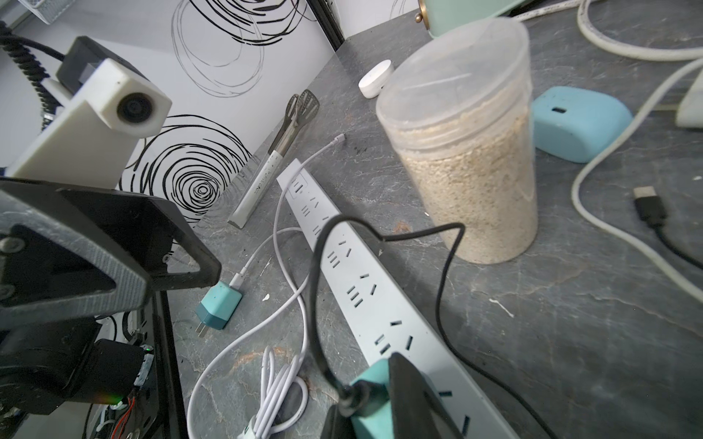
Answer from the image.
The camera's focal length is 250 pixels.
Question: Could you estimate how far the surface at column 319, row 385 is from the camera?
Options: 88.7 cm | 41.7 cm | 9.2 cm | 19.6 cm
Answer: 19.6 cm

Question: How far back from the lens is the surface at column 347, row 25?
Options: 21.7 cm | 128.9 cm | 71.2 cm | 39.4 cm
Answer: 71.2 cm

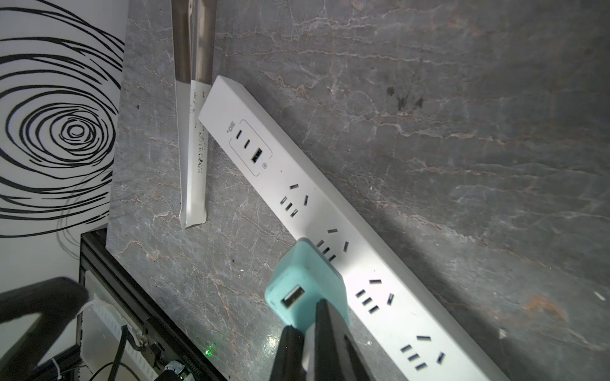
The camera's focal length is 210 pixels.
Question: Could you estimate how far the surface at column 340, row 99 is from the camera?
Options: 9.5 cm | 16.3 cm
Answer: 16.3 cm

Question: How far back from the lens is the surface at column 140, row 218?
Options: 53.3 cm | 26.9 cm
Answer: 26.9 cm

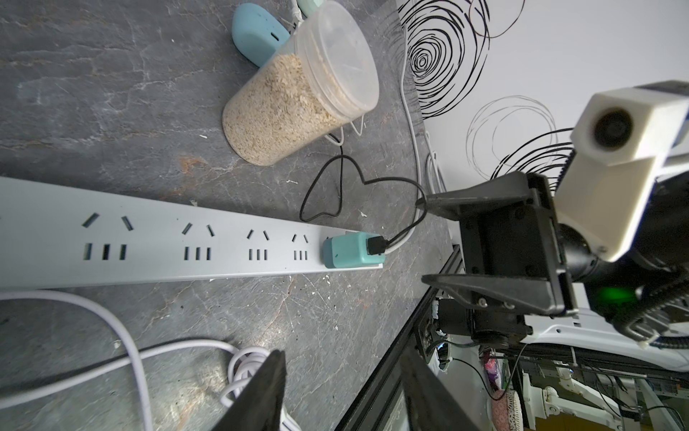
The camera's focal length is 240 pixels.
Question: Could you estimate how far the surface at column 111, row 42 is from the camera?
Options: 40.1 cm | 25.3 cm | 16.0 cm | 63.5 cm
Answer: 16.0 cm

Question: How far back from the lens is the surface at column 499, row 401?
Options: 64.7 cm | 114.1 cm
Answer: 64.7 cm

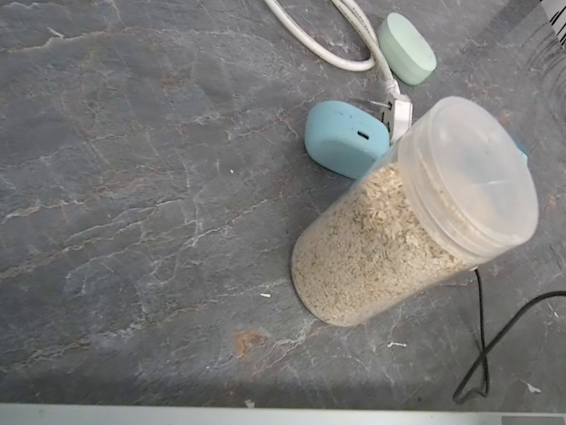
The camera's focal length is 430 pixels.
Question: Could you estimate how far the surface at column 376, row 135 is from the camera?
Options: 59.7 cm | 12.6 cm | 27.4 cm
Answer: 27.4 cm

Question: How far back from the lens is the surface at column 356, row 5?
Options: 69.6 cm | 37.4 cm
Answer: 37.4 cm

